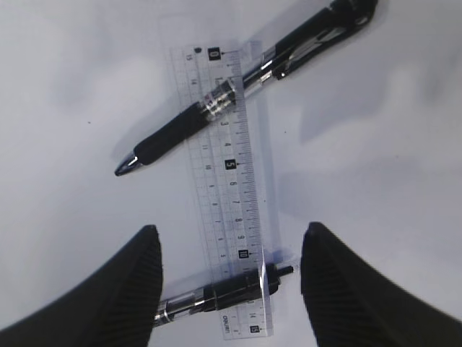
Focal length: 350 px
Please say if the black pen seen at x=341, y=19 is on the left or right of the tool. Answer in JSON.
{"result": "right"}
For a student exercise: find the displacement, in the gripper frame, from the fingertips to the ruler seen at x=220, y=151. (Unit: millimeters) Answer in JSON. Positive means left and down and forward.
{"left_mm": 3, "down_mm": -9, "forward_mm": 52}
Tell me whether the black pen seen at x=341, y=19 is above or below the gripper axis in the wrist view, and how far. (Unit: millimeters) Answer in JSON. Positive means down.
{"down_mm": -65}
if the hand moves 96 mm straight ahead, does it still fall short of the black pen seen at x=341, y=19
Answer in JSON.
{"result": false}
